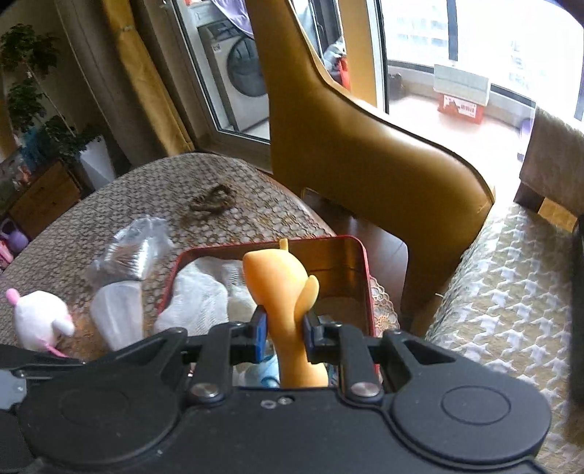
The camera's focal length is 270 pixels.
depth check: pixel <346, 143> beyond the yellow rubber chicken seen at <277, 277>? Answer: Yes
How distant is the yellow rubber chicken seen at <277, 277> from pixel <457, 112> in mm? Number only. Answer: 1987
Can you tell how far pixel <457, 112> is from the camera in mm? Number only. Answer: 1431
Give me the depth of pixel <345, 48>. Answer in mm. Number only. Answer: 608
Where along the depth axis is pixel <426, 89>, counting from the camera in mm? Number only. Answer: 1630
distance pixel <426, 89> and pixel <345, 48>
Answer in mm. Number only. Answer: 1516
